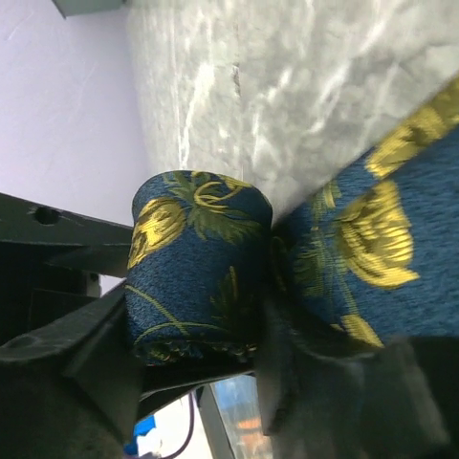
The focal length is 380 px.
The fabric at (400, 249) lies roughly 0.092 meters from the fingertips.
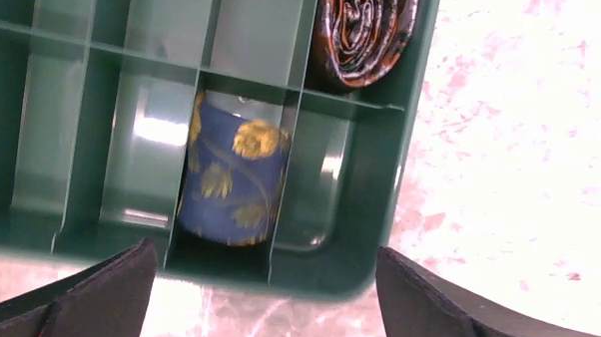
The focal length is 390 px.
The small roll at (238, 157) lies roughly 0.061 meters from the fingertips.
